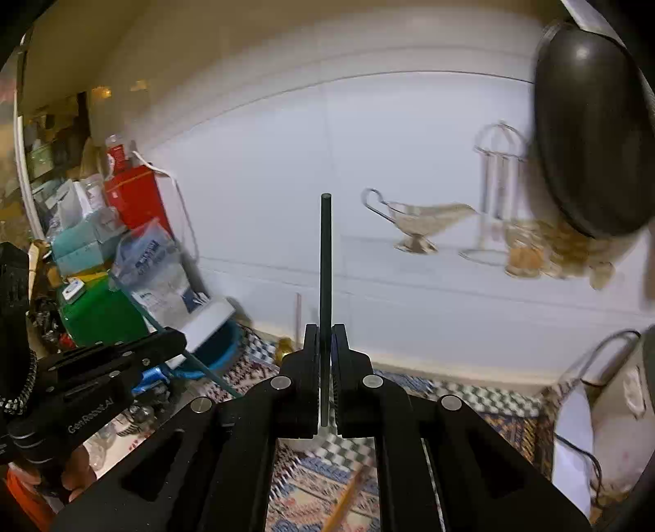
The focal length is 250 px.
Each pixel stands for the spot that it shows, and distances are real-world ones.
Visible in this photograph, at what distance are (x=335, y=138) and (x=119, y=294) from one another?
1.513 feet

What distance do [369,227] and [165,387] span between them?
0.458 metres

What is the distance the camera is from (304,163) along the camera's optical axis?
29.8 cm

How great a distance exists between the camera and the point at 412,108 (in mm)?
209

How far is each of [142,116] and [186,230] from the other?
0.964ft

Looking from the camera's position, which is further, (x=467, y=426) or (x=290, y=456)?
(x=290, y=456)

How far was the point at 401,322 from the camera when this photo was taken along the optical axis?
14.31 inches

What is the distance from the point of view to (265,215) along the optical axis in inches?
14.55

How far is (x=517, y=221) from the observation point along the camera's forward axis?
0.215 meters

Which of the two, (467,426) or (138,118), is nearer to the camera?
(467,426)

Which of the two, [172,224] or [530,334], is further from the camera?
[172,224]

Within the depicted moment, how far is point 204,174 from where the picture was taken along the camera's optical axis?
1.247ft

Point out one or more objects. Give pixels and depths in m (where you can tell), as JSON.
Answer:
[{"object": "dark pan", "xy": [590, 135]}, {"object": "green box", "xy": [102, 310]}, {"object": "metal gravy boat", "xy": [416, 220], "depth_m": 0.275}, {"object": "dark chopstick", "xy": [325, 254]}, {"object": "yellow stick", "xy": [345, 501]}]

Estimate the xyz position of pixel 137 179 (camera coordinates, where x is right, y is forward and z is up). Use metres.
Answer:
(-0.392, 0.411, 0.194)

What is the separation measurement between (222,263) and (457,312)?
1.408ft

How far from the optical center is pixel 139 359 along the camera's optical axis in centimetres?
11.9

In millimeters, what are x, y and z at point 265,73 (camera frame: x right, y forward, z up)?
(-71, 245, 253)

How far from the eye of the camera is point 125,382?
9.4 cm
